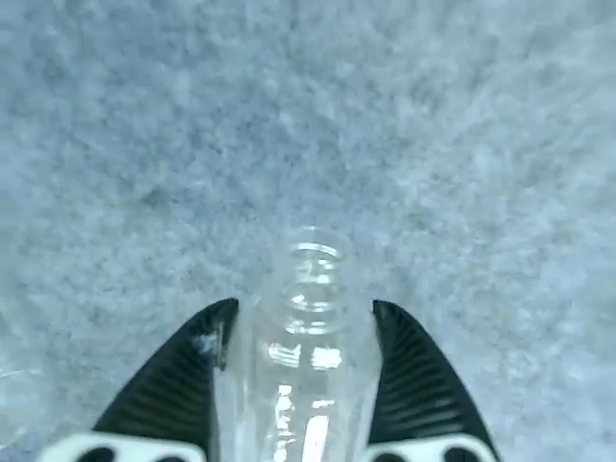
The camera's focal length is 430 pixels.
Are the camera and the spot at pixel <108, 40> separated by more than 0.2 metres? no
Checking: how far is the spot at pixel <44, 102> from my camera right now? Seen from the camera, the spot at pixel <44, 102> lies at a depth of 11.8 centimetres.
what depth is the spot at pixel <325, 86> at Relative to the camera, the spot at pixel <325, 86> sits at a depth of 10.9 centimetres.
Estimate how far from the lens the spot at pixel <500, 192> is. The distance between the lens and the spot at pixel <500, 192> is 11.9 centimetres.
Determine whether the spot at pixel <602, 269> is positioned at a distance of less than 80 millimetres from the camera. no
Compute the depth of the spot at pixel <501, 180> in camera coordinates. In this image, the depth of the spot at pixel <501, 180> is roughly 11.7 centimetres.
